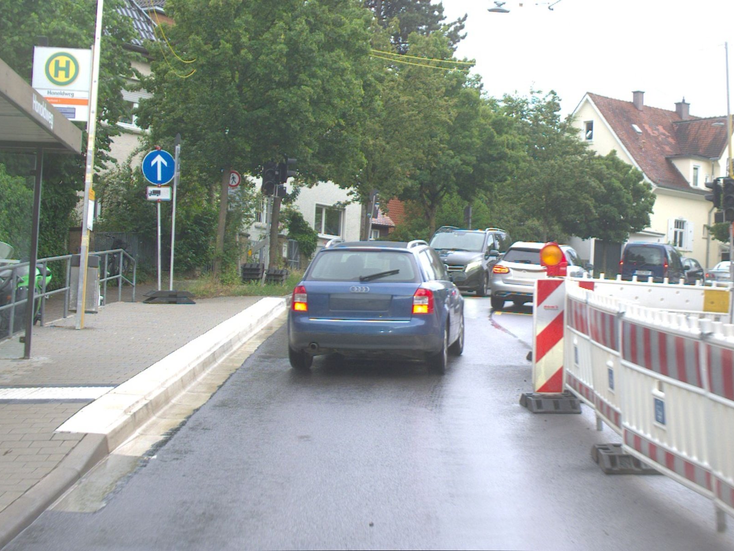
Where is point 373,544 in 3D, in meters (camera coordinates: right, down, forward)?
(0.03, 1.35, 7.96)

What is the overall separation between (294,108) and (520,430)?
63.5 feet

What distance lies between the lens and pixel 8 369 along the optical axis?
14.9 m

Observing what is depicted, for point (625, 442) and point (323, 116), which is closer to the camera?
point (625, 442)

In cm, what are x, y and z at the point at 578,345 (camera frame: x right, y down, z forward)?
(188, 61, 1395)

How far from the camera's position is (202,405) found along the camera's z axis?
13.9 meters

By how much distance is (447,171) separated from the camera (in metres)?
55.8

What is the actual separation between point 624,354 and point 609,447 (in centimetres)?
87

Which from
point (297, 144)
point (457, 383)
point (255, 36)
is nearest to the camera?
point (457, 383)

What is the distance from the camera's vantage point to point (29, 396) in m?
12.5

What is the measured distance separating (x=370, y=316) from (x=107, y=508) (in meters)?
7.39

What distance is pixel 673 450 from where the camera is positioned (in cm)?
932

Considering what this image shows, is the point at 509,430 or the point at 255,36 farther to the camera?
the point at 255,36

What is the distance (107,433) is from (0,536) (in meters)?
3.08

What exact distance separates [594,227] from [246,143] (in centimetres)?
3931

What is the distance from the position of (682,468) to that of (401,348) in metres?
7.18

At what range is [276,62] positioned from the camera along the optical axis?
31080 millimetres

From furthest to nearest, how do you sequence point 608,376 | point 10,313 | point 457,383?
1. point 10,313
2. point 457,383
3. point 608,376

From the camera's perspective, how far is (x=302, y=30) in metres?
32.7

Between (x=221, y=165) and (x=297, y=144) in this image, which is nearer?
(x=297, y=144)

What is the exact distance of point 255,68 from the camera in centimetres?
3300

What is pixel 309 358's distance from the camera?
661 inches

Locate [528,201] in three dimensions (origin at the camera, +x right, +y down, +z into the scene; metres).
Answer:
(6.96, -3.15, 67.75)
